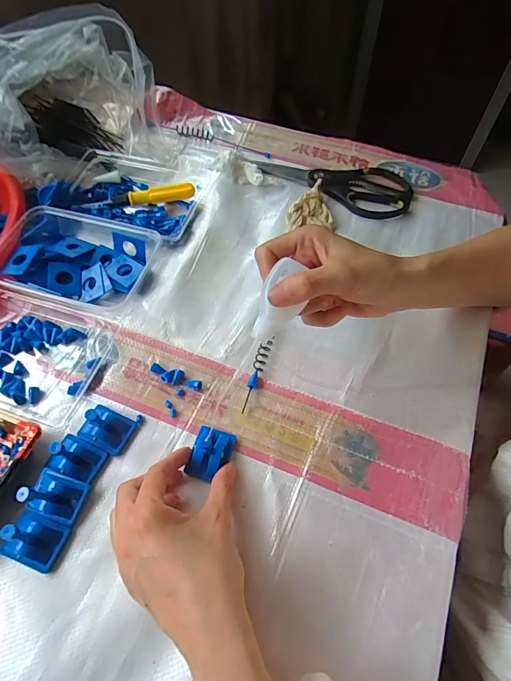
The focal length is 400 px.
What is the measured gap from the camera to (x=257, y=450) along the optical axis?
1.149ft

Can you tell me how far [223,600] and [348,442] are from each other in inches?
6.57

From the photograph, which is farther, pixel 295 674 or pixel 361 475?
pixel 361 475

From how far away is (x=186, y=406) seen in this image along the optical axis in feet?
1.22

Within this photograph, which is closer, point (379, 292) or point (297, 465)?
point (379, 292)

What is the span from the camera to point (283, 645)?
0.895 feet

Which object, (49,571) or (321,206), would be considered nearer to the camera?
(49,571)

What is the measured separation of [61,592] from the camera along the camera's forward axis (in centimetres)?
29.6

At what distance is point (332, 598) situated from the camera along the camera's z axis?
0.948ft

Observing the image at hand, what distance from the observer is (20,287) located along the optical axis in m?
0.41

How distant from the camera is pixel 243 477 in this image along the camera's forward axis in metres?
0.34

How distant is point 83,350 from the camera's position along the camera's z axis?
40.6 cm

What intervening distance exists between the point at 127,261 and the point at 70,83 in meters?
0.32

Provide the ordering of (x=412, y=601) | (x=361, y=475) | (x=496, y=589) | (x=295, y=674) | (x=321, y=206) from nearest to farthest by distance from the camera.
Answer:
1. (x=295, y=674)
2. (x=412, y=601)
3. (x=361, y=475)
4. (x=496, y=589)
5. (x=321, y=206)

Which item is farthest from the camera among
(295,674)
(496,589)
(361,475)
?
(496,589)

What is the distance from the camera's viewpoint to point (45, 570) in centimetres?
30.1

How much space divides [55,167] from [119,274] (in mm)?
206

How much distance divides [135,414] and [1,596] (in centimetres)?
16.3

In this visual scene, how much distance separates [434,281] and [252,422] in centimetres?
20.0

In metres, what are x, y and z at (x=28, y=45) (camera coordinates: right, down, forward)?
(-0.289, -0.375, 0.513)

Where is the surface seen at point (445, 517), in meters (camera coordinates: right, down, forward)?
(0.155, 0.144, 0.319)

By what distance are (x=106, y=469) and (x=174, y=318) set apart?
6.49 inches

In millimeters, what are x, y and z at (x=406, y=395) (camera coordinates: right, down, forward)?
(145, 52, 379)
